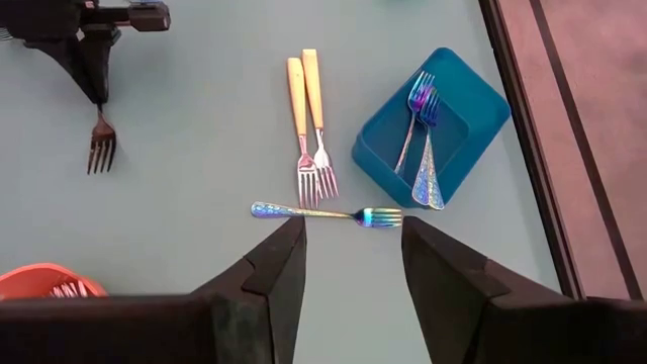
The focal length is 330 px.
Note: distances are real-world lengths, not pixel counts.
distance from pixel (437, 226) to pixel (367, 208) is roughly 98 millimeters
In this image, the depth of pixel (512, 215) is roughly 451 millimeters.
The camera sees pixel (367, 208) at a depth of 407 millimeters.
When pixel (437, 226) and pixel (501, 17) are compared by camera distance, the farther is pixel (501, 17).
